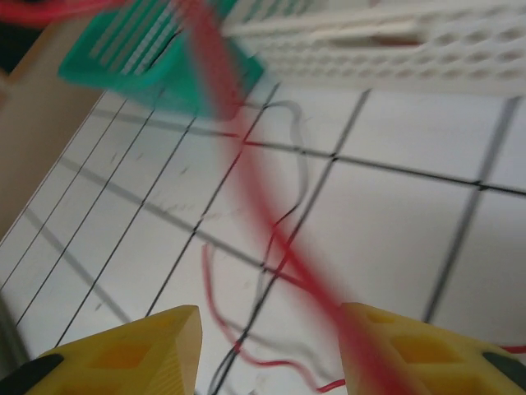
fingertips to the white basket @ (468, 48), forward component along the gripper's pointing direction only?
129 millimetres or so.
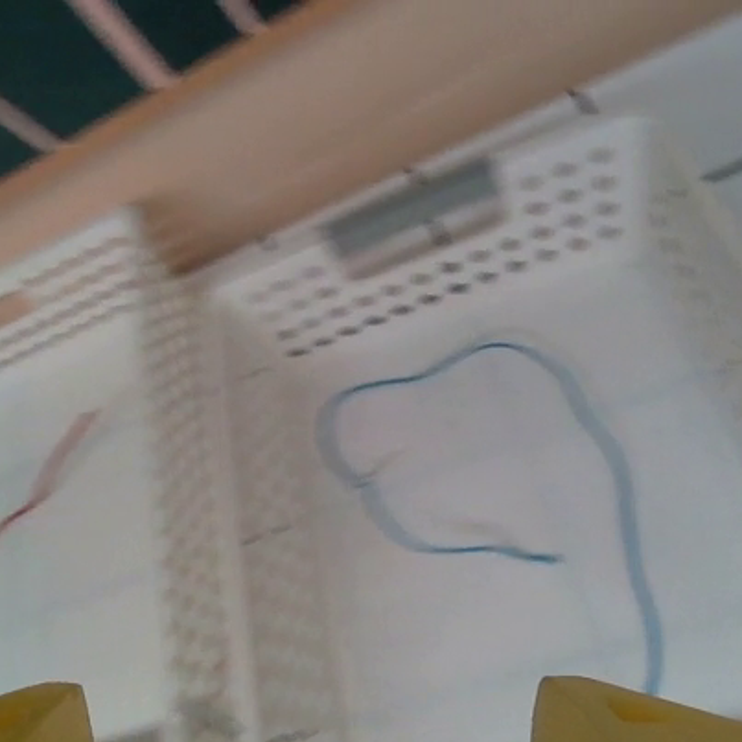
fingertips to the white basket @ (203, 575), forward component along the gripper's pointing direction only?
190 millimetres or so.
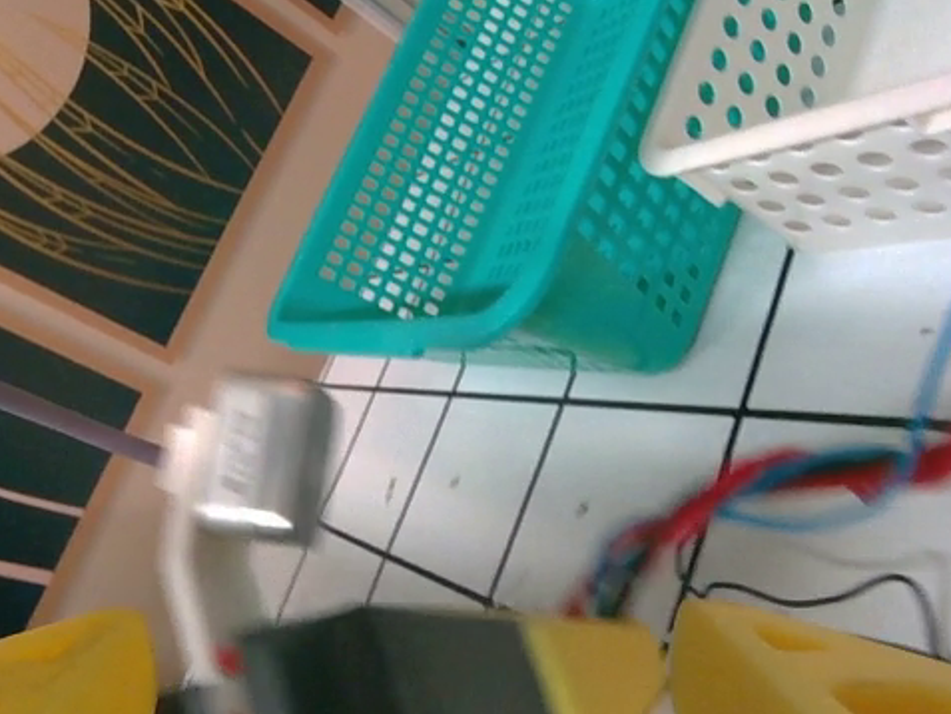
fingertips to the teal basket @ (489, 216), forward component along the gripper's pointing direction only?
427 millimetres or so.
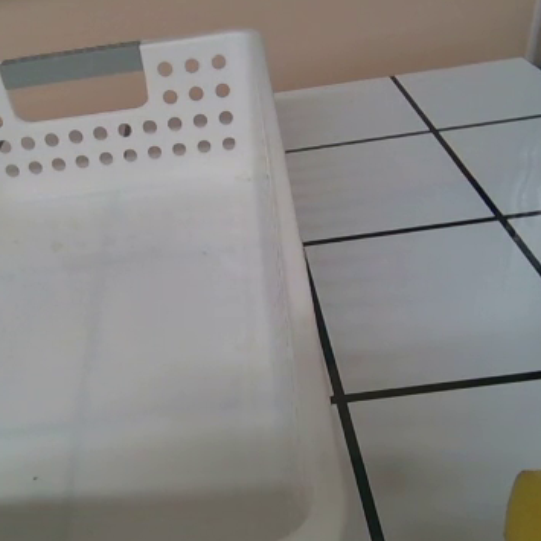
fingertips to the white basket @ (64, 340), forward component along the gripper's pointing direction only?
161 millimetres or so.
